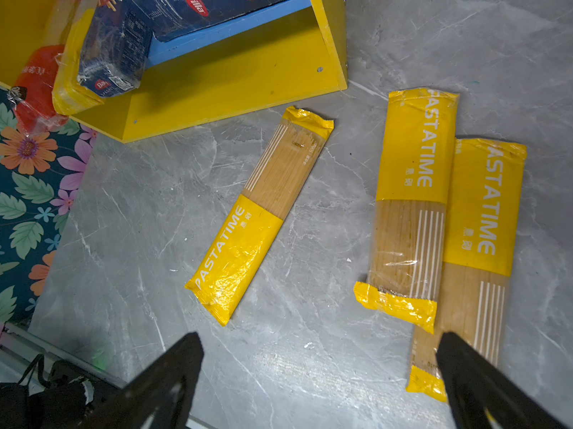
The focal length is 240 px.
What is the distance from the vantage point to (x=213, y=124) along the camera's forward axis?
482 mm

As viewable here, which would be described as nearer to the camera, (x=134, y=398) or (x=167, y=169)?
(x=134, y=398)

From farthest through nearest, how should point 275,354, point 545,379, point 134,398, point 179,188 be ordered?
point 179,188, point 275,354, point 545,379, point 134,398

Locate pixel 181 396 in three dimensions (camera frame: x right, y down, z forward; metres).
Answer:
(-0.036, 0.060, 0.092)

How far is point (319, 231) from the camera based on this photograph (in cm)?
34.0

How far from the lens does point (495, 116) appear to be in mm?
263

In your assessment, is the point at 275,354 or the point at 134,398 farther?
the point at 275,354

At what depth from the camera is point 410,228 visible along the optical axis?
251 millimetres

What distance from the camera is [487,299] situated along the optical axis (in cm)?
21.2

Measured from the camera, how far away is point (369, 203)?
0.31 m

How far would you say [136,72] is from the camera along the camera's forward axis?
0.33 metres

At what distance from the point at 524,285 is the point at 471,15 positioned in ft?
1.14

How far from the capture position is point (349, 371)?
28.4 cm

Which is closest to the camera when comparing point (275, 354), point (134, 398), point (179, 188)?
point (134, 398)

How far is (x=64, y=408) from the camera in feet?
1.34

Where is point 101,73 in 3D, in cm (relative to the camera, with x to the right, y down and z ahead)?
(-22.1, -16.1, 32.1)

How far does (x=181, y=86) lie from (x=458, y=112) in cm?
51.7

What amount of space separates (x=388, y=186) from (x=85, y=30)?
446 millimetres

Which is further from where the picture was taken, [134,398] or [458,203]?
[458,203]

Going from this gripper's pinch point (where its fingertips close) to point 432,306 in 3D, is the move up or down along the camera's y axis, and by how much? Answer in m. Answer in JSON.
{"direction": "down", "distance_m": 0.037}

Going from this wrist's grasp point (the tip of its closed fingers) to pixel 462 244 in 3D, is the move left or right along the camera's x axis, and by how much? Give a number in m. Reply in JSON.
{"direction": "right", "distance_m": 0.173}

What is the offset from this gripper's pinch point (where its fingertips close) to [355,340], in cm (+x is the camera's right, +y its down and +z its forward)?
(7.3, 9.6, 19.3)

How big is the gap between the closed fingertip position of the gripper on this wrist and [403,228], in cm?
20.3

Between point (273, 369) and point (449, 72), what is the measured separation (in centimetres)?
44.6

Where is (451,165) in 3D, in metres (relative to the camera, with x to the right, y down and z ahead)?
(0.190, -0.053, 0.252)

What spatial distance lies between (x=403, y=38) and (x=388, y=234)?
293 millimetres

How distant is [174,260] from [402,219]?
0.38 metres
